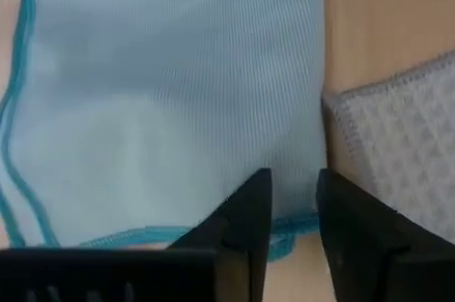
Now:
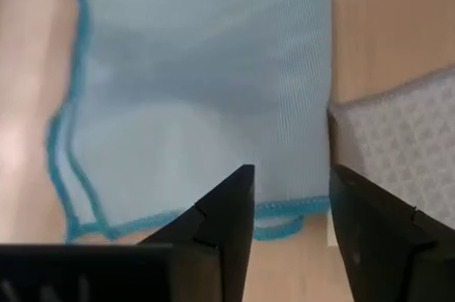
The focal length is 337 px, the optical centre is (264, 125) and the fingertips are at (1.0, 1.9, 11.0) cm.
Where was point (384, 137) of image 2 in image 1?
[392, 132]
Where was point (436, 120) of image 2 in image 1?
out of view
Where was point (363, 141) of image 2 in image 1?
[367, 138]
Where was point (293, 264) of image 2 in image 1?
[285, 294]
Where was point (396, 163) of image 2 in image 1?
[409, 164]
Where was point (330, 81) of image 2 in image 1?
[323, 66]
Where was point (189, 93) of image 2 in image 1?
[150, 86]
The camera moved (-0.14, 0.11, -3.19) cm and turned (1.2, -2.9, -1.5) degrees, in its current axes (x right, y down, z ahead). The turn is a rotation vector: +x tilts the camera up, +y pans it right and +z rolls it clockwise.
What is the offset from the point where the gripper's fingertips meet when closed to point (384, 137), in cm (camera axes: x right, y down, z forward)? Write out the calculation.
Match in image 1: (392, 132)
Lens distortion: small
With the camera's turn undone = (392, 132) rotated by (-1.2, 2.9, 1.5) degrees = (412, 143)
Disparity in x = 412 - 384 = 28 px
Pixels from centre = 412 - 264 = 148 px
Depth = (focal length * move right - pixels from centre * move ahead) / disparity = (337 * (-0.14) - 148 * (-3.19)) / 28 = (-47.18 - (-472.12)) / 28 = 424.94 / 28 = 15.2 cm
Right of the camera = (x - centre x) * depth / focal length = (384 - 264) * 15.2 / 337 = 5.4 cm
Down from the camera = (y - centre y) * depth / focal length = (137 - 125) * 15.2 / 337 = 0.5 cm
Offset = (right, down, depth) - fingertips = (5.4, 0.5, 15.2) - (1.0, 1.9, 11.0) = (4.4, -1.4, 4.2) cm
Between the fingers? no
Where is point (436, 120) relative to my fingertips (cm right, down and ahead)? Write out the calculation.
Match in image 1: out of view, so can't triangulate
Estimated depth ~ 14.3 cm
Right of the camera = (x - centre x) * depth / focal length = (436 - 264) * 14.3 / 337 = 7.3 cm
Down from the camera = (y - centre y) * depth / focal length = (120 - 125) * 14.3 / 337 = -0.2 cm
Offset = (right, down, depth) - fingertips = (7.3, -0.2, 14.3) - (1.0, 1.9, 11.0) = (6.3, -2.1, 3.3) cm
Between the fingers? no
